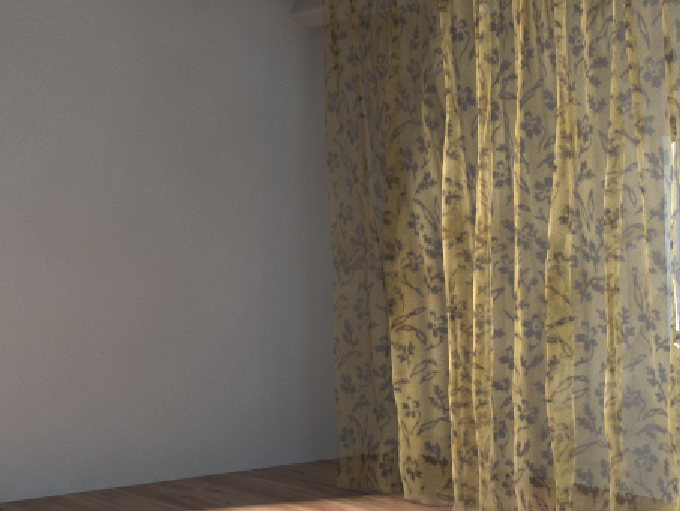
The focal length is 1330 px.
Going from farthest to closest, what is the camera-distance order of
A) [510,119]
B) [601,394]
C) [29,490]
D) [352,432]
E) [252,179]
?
1. [352,432]
2. [510,119]
3. [601,394]
4. [252,179]
5. [29,490]

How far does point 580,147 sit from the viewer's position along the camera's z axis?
1398cm

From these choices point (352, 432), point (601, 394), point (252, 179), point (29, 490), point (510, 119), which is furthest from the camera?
point (352, 432)

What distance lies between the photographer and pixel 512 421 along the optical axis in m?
14.9

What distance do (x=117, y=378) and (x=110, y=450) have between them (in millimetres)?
339

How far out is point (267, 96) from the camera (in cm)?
696

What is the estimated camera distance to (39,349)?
20.3 ft

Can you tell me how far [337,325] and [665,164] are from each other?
5.23 m

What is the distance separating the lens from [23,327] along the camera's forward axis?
6136mm

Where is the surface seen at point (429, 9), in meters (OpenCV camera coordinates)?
(1.09, -3.00, 16.08)

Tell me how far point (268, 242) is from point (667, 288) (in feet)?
25.4

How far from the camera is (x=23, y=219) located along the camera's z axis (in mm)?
6129

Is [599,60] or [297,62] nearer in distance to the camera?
[297,62]

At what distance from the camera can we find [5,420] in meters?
6.09

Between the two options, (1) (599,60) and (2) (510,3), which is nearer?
(1) (599,60)

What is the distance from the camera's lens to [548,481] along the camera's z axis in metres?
14.8

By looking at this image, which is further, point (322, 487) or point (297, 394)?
point (297, 394)

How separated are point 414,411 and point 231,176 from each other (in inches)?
703

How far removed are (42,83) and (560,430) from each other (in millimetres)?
17088

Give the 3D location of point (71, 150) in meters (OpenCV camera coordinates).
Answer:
(-1.28, -0.50, 6.27)

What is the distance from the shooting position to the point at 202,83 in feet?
22.0

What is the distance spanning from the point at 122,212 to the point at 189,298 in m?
0.58

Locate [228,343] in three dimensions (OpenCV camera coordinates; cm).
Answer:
(-57, 45, 682)
